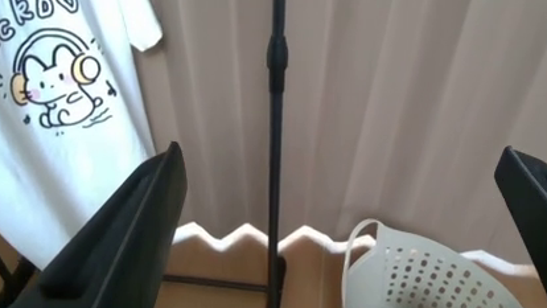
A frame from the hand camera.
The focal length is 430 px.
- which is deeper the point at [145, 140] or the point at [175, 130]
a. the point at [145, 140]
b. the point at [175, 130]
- b.
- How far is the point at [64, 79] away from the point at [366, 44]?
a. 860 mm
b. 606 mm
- b.
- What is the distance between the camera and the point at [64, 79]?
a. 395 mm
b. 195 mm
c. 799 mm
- c.
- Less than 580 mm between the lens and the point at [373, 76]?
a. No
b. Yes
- a.
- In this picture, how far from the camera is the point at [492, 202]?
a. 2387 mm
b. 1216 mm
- b.
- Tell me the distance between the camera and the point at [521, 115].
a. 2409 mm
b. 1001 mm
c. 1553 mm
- b.
